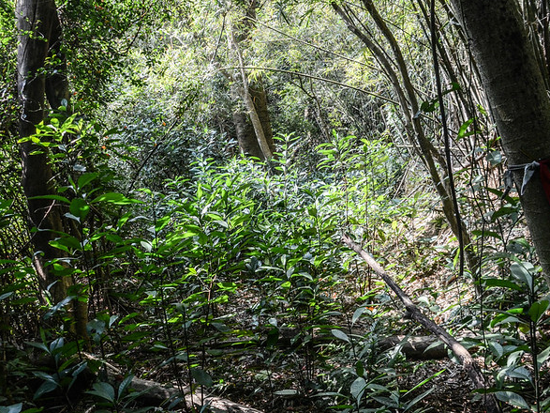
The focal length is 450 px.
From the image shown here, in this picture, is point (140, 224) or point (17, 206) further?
point (140, 224)

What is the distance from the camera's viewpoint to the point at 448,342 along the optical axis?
1.59 m

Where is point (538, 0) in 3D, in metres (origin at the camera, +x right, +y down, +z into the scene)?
(1.70, -1.33, 2.94)

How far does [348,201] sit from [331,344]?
1445 millimetres

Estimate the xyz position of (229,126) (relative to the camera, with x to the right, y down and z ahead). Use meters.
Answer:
(-1.19, -2.06, 11.46)

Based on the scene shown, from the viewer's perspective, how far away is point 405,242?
3.69 m

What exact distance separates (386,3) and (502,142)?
420cm

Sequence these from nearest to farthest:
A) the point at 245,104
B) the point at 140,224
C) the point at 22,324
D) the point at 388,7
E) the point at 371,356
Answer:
the point at 371,356, the point at 22,324, the point at 140,224, the point at 388,7, the point at 245,104

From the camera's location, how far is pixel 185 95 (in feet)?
20.2

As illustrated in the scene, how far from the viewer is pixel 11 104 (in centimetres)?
291

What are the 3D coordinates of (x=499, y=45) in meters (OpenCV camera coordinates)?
(0.50, -0.36, 1.01)

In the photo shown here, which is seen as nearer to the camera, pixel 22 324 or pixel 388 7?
pixel 22 324

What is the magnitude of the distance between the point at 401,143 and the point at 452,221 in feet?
10.3

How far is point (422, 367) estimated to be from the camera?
2.18m

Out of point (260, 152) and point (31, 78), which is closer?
point (31, 78)

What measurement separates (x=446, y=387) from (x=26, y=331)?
6.97 feet

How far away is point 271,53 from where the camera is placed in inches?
304

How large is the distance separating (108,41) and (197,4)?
9.32 ft

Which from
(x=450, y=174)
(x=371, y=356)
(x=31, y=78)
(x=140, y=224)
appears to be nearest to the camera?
(x=450, y=174)

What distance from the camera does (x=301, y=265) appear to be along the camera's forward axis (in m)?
2.41

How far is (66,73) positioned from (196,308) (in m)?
2.16

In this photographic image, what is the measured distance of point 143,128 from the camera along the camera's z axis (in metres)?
6.56

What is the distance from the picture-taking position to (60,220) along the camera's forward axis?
263cm
